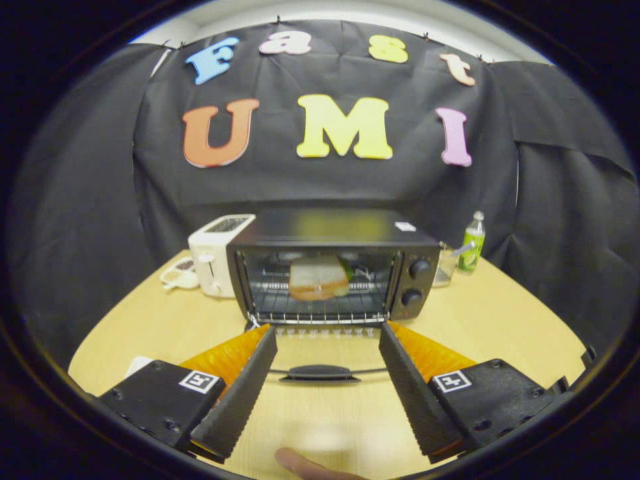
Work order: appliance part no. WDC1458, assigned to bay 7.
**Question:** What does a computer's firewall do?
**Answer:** Filters network traffic to block unwanted connections

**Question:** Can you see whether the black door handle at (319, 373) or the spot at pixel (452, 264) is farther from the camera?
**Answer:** the spot at pixel (452, 264)

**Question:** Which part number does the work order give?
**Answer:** The work order gives part number WDC1458.

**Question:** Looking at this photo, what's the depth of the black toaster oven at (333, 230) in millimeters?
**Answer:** 342 millimeters

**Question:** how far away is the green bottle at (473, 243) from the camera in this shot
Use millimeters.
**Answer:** 395 millimeters

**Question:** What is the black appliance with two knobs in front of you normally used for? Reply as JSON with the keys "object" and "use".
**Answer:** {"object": "toaster oven", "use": "toasting, baking or heating food"}

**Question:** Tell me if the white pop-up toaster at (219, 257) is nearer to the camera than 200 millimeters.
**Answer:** no

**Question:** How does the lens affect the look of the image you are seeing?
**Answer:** The wide fisheye lens curves the scene and leaves dark, rounded edges around it.

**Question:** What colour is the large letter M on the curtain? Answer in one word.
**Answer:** Yellow

